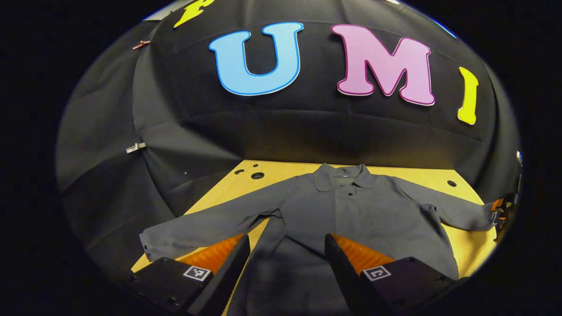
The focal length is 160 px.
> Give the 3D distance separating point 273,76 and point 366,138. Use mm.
400
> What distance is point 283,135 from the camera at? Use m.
0.582
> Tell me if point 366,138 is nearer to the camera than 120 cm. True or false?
true
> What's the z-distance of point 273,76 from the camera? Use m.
0.432
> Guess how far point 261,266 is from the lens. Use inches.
9.0
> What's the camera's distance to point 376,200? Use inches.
15.1
